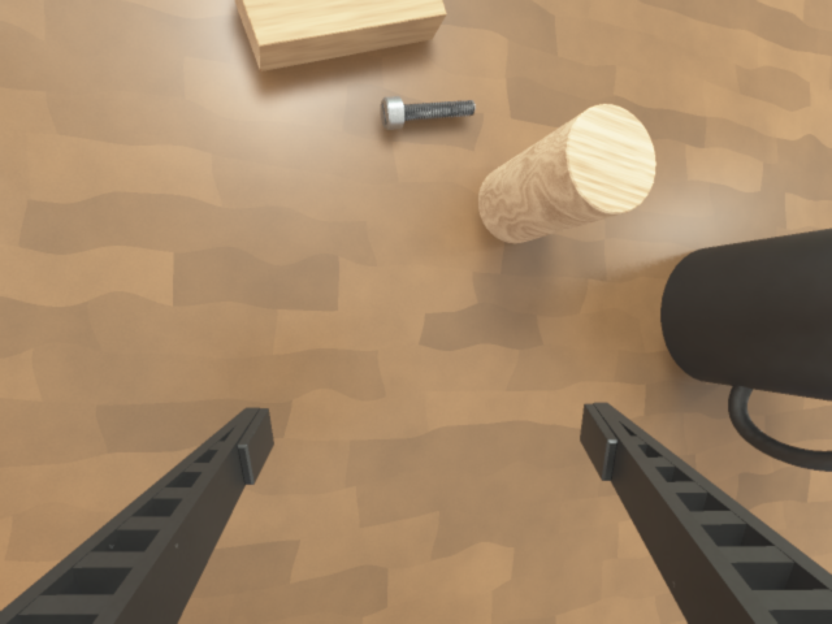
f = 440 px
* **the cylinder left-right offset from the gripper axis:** right by 0.057 m
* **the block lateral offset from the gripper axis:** left by 0.041 m
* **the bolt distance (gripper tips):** 0.162 m
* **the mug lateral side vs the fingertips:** right
